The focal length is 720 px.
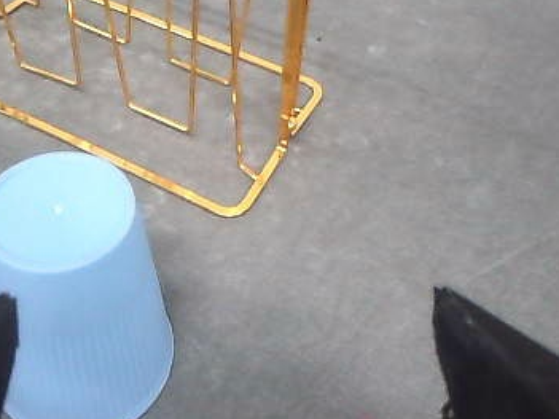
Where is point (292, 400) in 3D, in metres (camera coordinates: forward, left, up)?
(0.336, -0.005, -0.085)

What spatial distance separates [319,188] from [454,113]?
113 mm

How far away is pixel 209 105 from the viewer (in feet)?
1.468

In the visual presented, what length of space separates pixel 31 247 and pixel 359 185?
0.221 metres

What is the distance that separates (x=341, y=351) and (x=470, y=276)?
3.32 inches

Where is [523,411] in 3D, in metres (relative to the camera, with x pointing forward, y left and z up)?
(0.100, -0.032, -0.026)

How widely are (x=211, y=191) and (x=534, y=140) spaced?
0.205 m

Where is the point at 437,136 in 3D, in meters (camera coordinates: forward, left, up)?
(0.451, -0.097, 0.046)

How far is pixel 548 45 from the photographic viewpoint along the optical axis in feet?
1.705

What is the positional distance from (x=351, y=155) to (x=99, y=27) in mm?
199

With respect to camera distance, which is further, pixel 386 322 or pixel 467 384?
pixel 386 322

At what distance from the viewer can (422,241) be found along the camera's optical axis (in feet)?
1.311

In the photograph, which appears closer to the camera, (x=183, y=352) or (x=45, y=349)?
(x=45, y=349)

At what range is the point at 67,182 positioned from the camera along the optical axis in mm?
263

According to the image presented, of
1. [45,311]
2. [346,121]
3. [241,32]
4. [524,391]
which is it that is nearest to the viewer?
[524,391]

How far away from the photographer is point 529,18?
1.764 feet

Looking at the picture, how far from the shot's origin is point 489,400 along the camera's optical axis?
0.109 metres

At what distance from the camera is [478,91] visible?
48.1 cm

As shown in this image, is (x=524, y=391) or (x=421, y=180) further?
(x=421, y=180)

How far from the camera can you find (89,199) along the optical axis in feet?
0.852

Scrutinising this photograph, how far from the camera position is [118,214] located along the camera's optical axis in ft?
0.846

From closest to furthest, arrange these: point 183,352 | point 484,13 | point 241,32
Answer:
point 183,352, point 241,32, point 484,13

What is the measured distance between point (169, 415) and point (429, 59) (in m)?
0.300
